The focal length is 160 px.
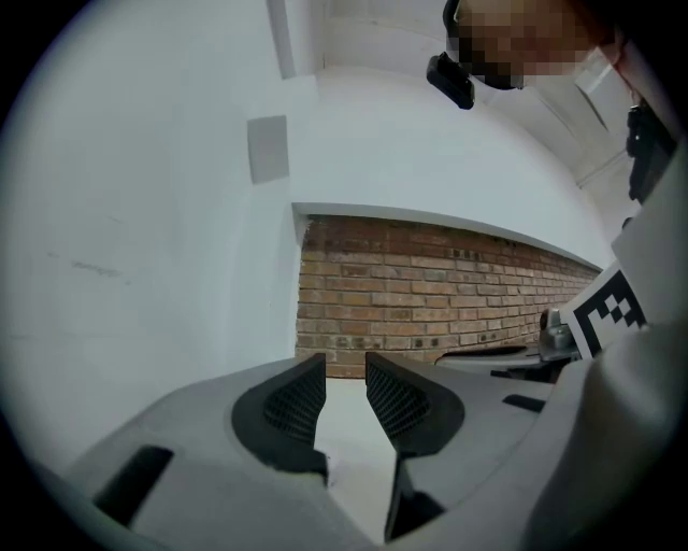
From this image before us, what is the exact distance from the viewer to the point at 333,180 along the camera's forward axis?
1.879 ft

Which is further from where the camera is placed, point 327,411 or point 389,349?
point 389,349

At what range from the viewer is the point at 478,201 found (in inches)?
23.32

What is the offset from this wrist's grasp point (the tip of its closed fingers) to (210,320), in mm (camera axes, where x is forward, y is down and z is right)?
(243, 69, -366)

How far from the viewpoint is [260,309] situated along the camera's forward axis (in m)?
0.435

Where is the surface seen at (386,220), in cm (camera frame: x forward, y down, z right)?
(72.3, -25.5, 19.8)

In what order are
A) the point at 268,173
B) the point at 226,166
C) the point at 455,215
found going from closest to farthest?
the point at 226,166 < the point at 268,173 < the point at 455,215

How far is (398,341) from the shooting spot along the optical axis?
24.38 inches

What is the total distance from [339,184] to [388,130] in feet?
1.469

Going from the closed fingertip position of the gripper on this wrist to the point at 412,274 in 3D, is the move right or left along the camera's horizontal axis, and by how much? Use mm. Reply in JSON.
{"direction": "right", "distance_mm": 290}

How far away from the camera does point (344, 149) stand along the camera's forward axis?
59.8cm

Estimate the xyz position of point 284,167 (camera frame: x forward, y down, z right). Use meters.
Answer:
(0.495, -0.381, -0.212)

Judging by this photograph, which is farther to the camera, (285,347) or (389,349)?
(389,349)

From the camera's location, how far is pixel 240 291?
1.449 ft

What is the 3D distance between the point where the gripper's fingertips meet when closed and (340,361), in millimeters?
569

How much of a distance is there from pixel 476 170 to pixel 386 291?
81.1cm

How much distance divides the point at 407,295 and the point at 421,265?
0.155 meters

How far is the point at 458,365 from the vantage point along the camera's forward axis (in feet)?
0.385

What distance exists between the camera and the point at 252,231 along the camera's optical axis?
47.9cm

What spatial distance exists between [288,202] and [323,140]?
1.192 ft

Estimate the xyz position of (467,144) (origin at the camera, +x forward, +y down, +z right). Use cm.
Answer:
(66.0, -76.5, 72.3)

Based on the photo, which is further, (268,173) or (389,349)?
(389,349)

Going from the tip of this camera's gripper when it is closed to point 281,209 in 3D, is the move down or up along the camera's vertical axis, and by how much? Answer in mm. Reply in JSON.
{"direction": "up", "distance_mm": 272}

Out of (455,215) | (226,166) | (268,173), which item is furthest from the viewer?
(455,215)

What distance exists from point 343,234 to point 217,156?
0.538 meters

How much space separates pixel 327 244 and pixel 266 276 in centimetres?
31.7

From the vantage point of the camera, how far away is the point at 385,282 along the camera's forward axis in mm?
668
